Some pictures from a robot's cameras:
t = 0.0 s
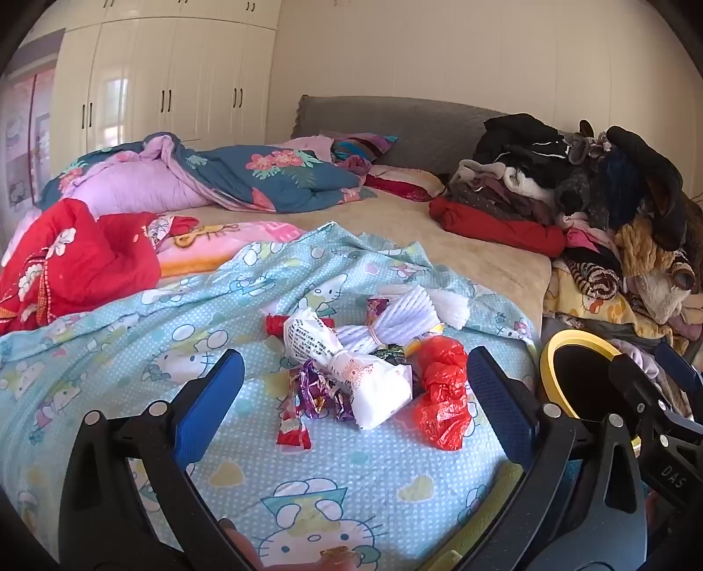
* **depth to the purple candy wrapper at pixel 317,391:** 262 millimetres.
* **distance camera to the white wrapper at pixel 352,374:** 244 millimetres.
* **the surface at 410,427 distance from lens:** 254 millimetres.
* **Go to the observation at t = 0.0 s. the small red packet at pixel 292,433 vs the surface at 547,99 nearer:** The small red packet at pixel 292,433.
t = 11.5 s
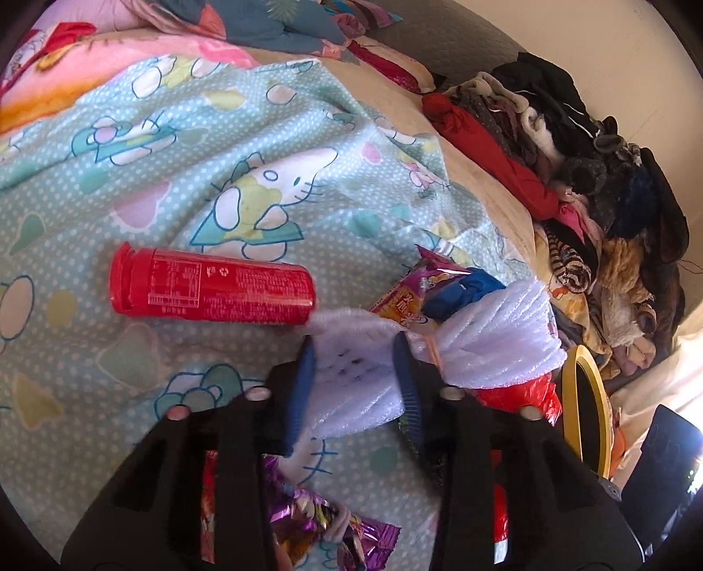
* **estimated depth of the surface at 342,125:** 232 millimetres.
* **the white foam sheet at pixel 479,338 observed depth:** 124 millimetres.
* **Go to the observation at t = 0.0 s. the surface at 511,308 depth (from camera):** 440 millimetres.
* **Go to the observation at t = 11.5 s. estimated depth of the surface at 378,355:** 112 millimetres.
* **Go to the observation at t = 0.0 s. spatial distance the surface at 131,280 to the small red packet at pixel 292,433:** 385 millimetres.
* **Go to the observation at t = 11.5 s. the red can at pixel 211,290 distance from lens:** 98 millimetres.
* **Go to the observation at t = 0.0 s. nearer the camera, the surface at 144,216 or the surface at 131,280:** The surface at 131,280.
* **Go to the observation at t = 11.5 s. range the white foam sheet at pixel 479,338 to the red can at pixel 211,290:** 126 millimetres.
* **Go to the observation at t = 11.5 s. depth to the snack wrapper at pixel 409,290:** 148 millimetres.
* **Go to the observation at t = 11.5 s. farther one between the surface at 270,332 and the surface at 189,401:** The surface at 270,332.
